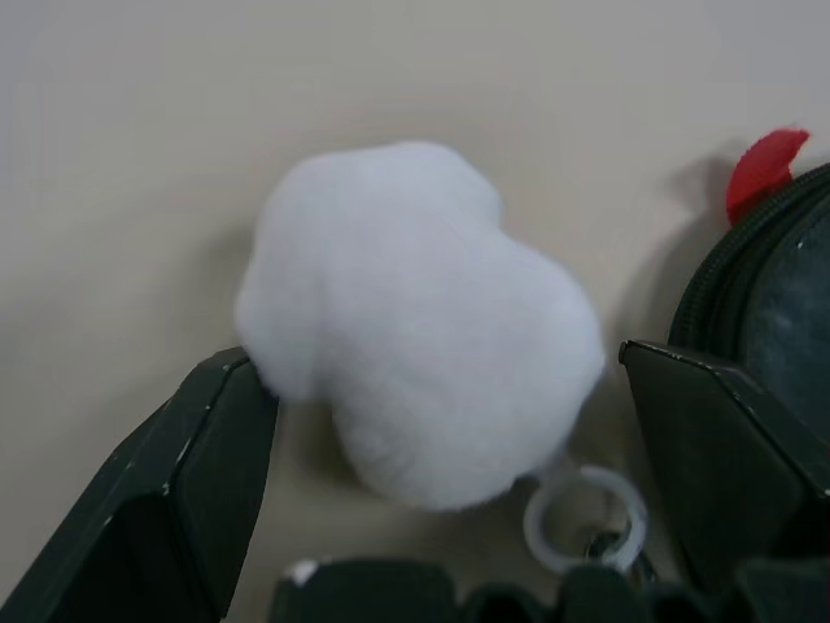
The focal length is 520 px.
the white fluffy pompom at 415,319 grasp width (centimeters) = 4
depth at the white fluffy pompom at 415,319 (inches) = 3
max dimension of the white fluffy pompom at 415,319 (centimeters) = 6
